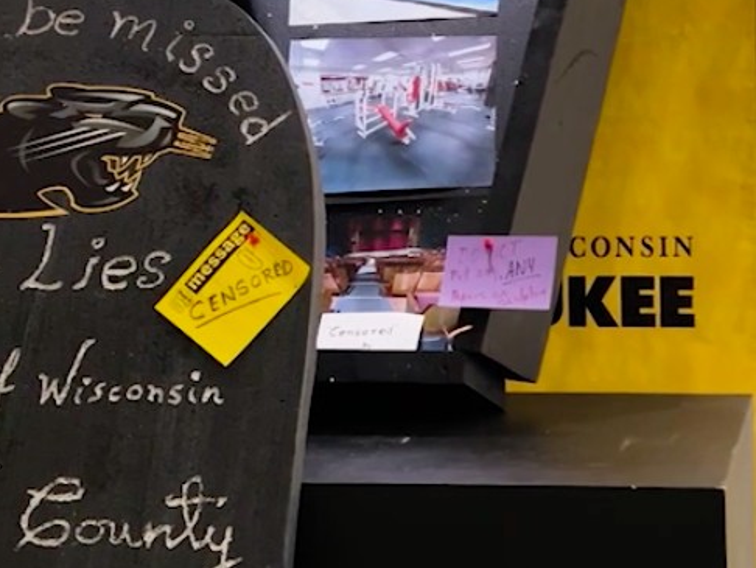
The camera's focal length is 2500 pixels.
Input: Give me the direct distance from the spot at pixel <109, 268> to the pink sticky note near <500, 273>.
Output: roughly 0.35 m
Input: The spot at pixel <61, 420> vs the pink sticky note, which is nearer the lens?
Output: the spot at pixel <61, 420>
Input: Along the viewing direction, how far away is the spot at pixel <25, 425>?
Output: roughly 1.45 m
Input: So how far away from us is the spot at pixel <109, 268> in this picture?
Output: roughly 1.48 m
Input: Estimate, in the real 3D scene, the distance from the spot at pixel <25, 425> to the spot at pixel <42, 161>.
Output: roughly 0.17 m
